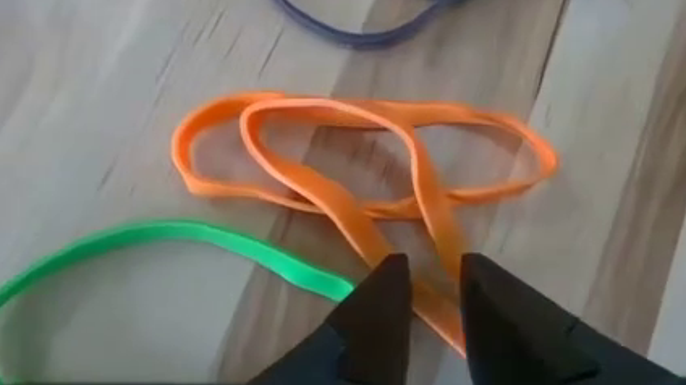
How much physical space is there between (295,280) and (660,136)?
0.093 metres

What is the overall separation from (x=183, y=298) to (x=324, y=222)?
1.24 inches

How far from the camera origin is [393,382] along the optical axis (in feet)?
0.235

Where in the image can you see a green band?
(107, 241)

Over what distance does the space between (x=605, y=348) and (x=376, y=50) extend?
80 mm

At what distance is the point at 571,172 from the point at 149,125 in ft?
0.306

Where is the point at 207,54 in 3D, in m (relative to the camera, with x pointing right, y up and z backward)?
(-0.029, 0.030, -0.116)

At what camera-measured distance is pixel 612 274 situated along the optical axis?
11.4cm

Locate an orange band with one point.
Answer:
(355, 160)

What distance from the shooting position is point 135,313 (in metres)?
0.106

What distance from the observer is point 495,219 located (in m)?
0.114

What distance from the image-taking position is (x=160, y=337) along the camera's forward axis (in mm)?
106

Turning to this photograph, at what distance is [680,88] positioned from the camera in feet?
0.402

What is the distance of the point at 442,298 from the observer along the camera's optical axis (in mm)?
108

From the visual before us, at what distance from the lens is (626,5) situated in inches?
4.93

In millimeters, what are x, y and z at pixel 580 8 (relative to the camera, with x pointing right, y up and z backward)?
(59, 46, -124)
